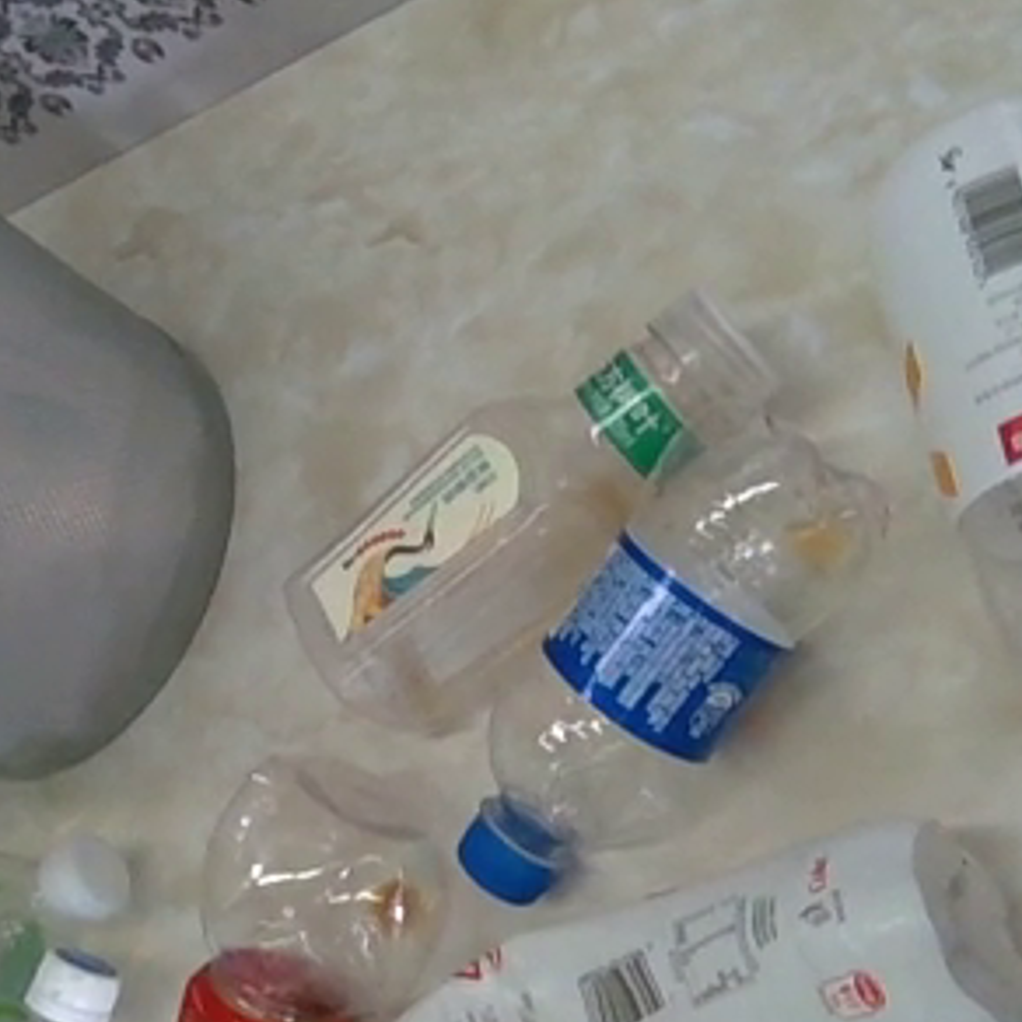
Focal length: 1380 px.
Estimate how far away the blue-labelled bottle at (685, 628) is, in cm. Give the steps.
Physical size ~ 15.7 cm
Edges: (500, 899), (810, 445)
Size in the image = sqrt((810 - 500)**2 + (899 - 445)**2) = 550 px
Depth = focal length * physical size / size in the image = 1380 * 15.7 / 550 = 39.4 cm
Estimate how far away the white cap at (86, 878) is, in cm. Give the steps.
Physical size ~ 3.5 cm
Edges: (36, 878), (131, 878)
Size in the image = 131 - 36 = 95 px
Depth = focal length * physical size / size in the image = 1380 * 3.5 / 95 = 50.8 cm
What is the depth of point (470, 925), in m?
0.443
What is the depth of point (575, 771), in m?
0.392
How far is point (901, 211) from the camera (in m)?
0.347
